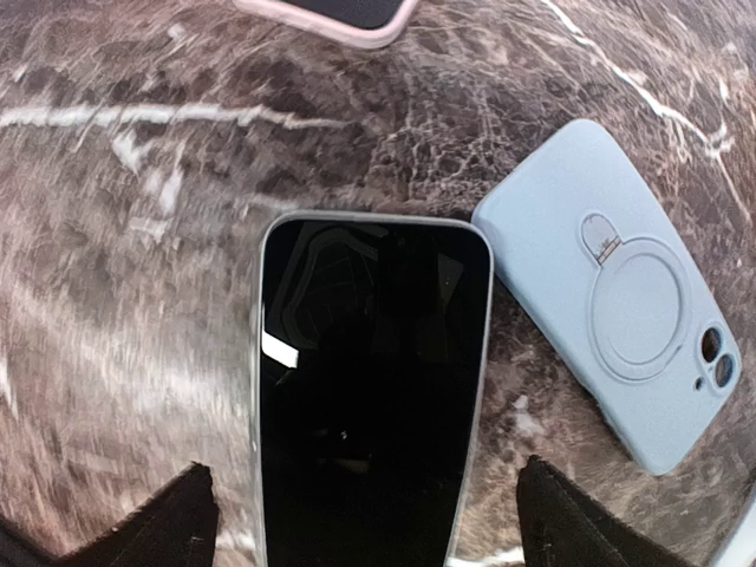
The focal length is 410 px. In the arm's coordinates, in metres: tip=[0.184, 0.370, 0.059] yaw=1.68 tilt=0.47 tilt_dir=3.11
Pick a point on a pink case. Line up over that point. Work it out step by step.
Pink case: pixel (339, 32)
Spot straight below the gripper: (362, 444)
Offset right in the picture ≈ -0.006 m
Offset up in the picture ≈ 0.146 m
Picture right, in the arm's axes = (cos(yaw), sin(yaw)) = (cos(1.68), sin(1.68)) = (-0.109, 0.994)
Picture up, in the arm's axes = (-sin(yaw), cos(yaw)) = (-0.994, -0.109)
Move = offset right · picture right + offset up · picture up = -0.006 · (-0.109, 0.994) + 0.146 · (-0.994, -0.109) = (-0.144, -0.022) m
Target = tip + move = (0.184, 0.370) + (-0.144, -0.022) = (0.040, 0.348) m
Distance to move = √((-0.144)² + (-0.022)²) = 0.146 m
Lined up before the move (within 0.02 m)? 0.146 ≥ 0.02, so no
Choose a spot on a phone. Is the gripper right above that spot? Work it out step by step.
Phone: pixel (592, 256)
Spot straight below the gripper: (362, 444)
Offset right in the picture ≈ 0.085 m
Offset up in the picture ≈ 0.061 m
Picture right, in the arm's axes = (cos(yaw), sin(yaw)) = (cos(1.68), sin(1.68)) = (-0.109, 0.994)
Picture up, in the arm's axes = (-sin(yaw), cos(yaw)) = (-0.994, -0.109)
Move = offset right · picture right + offset up · picture up = 0.085 · (-0.109, 0.994) + 0.061 · (-0.994, -0.109) = (-0.070, 0.078) m
Target = tip + move = (0.184, 0.370) + (-0.070, 0.078) = (0.114, 0.448) m
Distance to move = √((-0.070)² + 0.078²) = 0.105 m
Lined up (within 0.02 m)? 0.105 ≥ 0.02, so no
